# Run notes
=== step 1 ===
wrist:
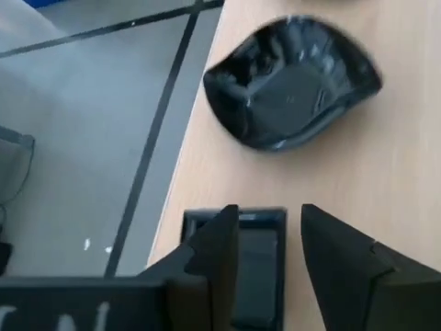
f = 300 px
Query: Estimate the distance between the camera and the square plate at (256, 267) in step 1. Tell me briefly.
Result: Its depth is about 0.5 ft.
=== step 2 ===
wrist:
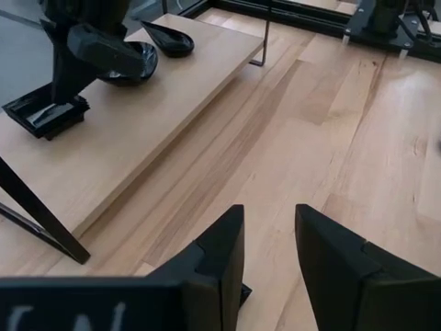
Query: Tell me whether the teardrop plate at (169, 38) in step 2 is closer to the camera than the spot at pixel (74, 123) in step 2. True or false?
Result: false
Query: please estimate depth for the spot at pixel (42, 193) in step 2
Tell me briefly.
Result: Estimated at 0.9 ft.
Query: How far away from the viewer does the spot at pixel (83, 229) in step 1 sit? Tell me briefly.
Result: It's about 5.3 ft away.
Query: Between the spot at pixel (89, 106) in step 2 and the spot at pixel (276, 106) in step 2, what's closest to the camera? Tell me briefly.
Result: The spot at pixel (89, 106) in step 2, it seems.
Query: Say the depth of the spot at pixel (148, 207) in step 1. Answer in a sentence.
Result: The camera is 4.7 ft from the spot at pixel (148, 207) in step 1.
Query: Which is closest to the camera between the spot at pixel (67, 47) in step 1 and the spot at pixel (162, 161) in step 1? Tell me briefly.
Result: The spot at pixel (162, 161) in step 1 is closer.
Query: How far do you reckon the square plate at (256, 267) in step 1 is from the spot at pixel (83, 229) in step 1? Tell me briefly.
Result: It's about 5.5 ft.
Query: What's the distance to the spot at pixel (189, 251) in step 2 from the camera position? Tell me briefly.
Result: Roughly 0.2 ft from the viewpoint.
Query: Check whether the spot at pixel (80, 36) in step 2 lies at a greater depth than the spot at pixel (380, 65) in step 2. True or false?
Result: false
